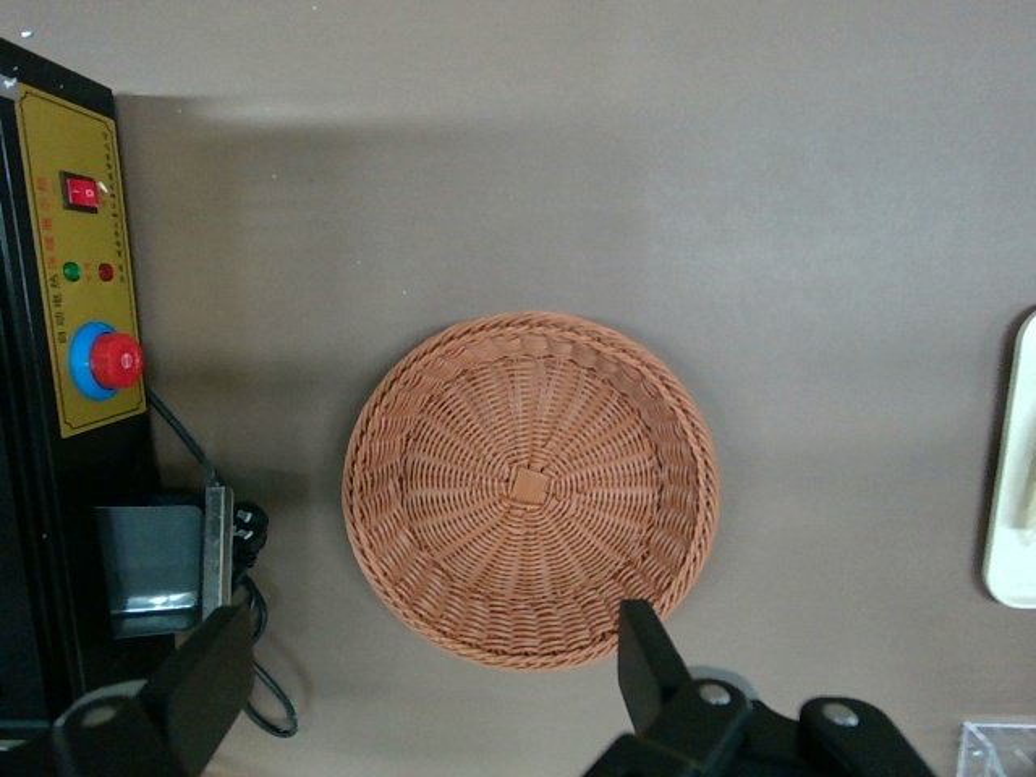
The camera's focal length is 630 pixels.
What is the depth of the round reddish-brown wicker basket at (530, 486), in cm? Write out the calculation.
Real span ≈ 28.9 cm
Opposite edges: (343, 491), (717, 491)
Span in the image = 717 - 343 = 374 px
Distance = focal length * real span / span in the image = 630 * 28.9 / 374 = 48.7 cm
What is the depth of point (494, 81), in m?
0.484
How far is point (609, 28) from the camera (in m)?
0.476
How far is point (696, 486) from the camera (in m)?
0.483
